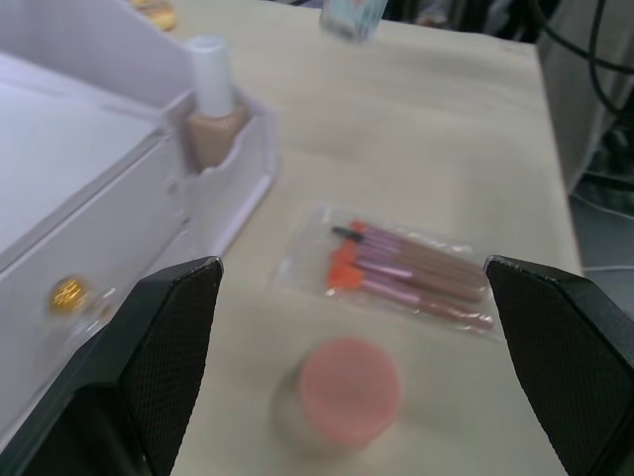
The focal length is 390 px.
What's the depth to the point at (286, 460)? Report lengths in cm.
18.8 cm
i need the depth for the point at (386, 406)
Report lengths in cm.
19.9 cm
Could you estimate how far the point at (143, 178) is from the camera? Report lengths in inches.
6.4 in
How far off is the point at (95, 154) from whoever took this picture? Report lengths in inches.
6.2 in
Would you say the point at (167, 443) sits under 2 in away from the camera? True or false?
false
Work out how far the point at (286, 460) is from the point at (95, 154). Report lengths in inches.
6.5 in
